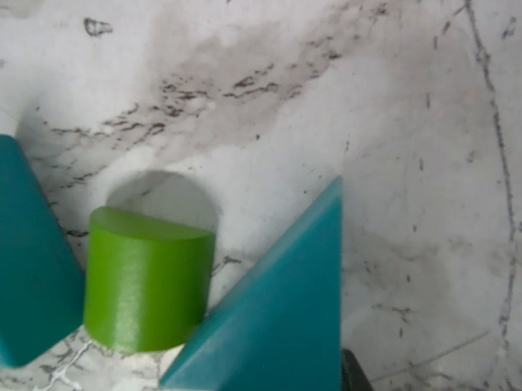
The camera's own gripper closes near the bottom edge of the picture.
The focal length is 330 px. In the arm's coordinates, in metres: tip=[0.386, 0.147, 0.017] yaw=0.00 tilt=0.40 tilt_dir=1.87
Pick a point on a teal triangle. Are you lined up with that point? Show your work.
Teal triangle: pixel (273, 328)
Where the gripper would land: (300, 366)
Error right in the image: about -0.002 m
Error up in the image: about 0.026 m
Image right, in the arm's axes = (cos(yaw), sin(yaw)) = (cos(0.00), sin(0.00)) = (1.000, 0.000)
Image up, in the arm's axes = (-sin(yaw), cos(yaw)) = (0.000, 1.000)
Move = error right * image right + error up * image up = -0.002 * (1.000, 0.000) + 0.026 * (0.000, 1.000) = (-0.002, 0.026) m
Target = tip + move = (0.386, 0.147) + (-0.002, 0.026) = (0.384, 0.173) m
Distance to move = sqrt((-0.002)^2 + 0.026^2) = 0.026 m
Lined up (within 0.02 m)? 0.026 >= 0.02, so no
